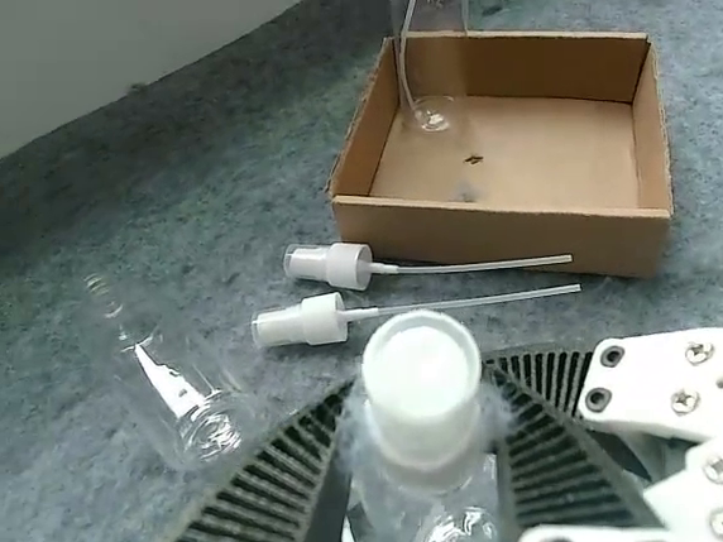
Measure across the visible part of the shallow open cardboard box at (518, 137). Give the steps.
Actual size ≈ 15.2 cm
Opposite edges: (351, 127), (668, 147)
Size in pixels = √((668 - 351)² + (147 - 127)²) = 318 px
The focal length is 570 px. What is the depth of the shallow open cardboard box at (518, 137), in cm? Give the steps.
Distance from the camera = focal length × actual size / size in pixels = 570 × 15.2 / 318 = 27.2 cm
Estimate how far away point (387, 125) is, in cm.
33.6
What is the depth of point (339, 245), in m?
0.270
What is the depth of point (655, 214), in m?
0.233
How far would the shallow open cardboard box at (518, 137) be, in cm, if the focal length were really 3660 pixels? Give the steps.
Distance from the camera = focal length × actual size / size in pixels = 3660 × 15.2 / 318 = 174.9 cm
